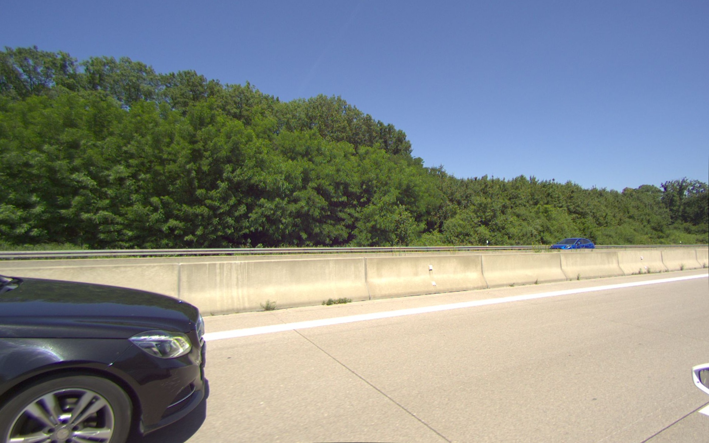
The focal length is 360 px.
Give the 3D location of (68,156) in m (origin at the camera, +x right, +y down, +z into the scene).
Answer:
(-18.10, -4.09, 22.79)

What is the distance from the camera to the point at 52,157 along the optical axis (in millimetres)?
22231

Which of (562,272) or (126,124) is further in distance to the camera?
(126,124)

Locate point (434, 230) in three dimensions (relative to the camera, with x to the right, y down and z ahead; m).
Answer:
(9.19, 0.67, 43.10)

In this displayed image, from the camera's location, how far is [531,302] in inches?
284

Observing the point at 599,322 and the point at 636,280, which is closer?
the point at 599,322

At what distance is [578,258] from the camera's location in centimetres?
1184

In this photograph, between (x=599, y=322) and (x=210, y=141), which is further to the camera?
(x=210, y=141)

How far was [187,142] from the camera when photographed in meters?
24.5

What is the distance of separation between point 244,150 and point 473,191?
36.1 metres

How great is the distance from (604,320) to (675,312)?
1.78 m

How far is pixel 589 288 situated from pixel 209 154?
75.7ft

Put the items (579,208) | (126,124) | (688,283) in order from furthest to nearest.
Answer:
(579,208), (126,124), (688,283)

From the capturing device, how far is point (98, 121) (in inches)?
954

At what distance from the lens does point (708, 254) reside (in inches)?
692

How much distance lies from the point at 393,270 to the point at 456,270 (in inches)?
75.9

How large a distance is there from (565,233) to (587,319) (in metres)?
50.7

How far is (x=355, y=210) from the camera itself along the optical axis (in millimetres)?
37466

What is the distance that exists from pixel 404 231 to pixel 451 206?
11.3 metres

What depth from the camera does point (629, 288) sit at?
30.1 ft

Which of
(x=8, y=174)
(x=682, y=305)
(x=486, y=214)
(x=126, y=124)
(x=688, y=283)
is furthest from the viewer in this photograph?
(x=486, y=214)

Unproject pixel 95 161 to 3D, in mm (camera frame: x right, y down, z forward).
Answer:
(-16701, -3826, 23238)

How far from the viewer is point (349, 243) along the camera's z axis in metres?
35.5
